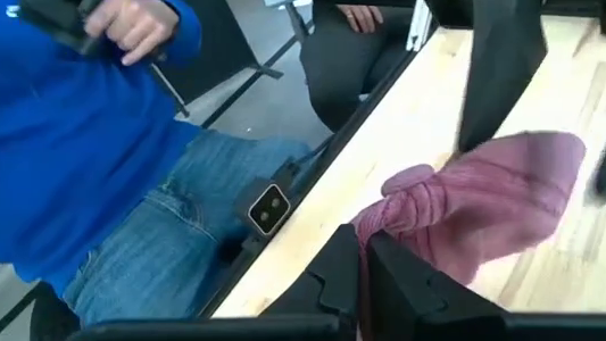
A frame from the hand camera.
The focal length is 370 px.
The surface at (79, 84) from the surface at (191, 274), distance (centimetres)?
32.6 cm
Give me the difference in range between the surface at (213, 122) and the surface at (566, 256), the first being farther. (Unit: centimetres)
182.9 cm
camera distance: the surface at (197, 81) less than the surface at (111, 171)?
No
How far is the surface at (295, 92) from the surface at (111, 171) (centimetres)?
152.1 cm
What's the z-distance of the surface at (191, 274) from the camera (centimetres)?
56.1 cm
please estimate depth for the surface at (295, 92)
(Unit: centimetres)
202.8 cm
